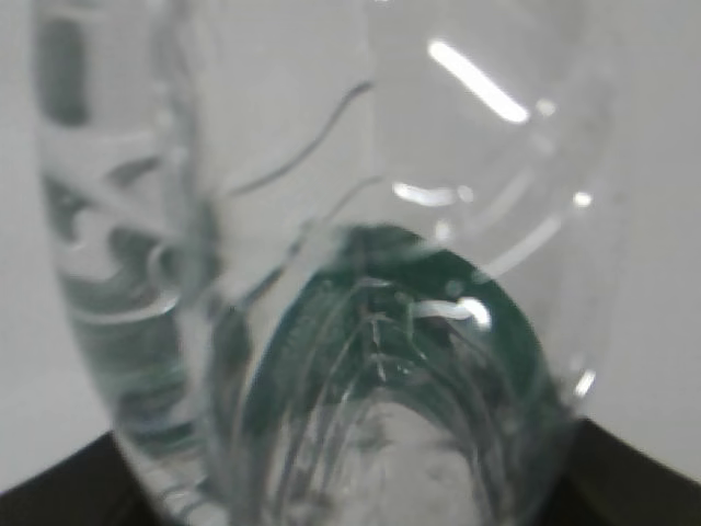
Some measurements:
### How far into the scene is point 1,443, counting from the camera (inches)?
10.6

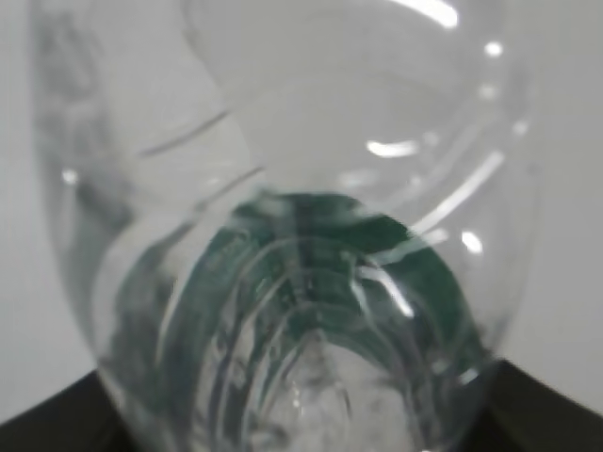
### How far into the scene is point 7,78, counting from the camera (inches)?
11.7

